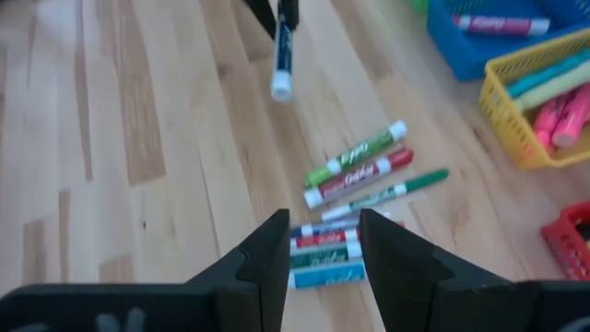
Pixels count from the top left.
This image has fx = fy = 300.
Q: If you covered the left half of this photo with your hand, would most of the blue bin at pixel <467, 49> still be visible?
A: Yes
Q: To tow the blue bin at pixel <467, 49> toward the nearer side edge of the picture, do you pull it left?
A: No
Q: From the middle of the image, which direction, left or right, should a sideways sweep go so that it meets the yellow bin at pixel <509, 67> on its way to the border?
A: Right
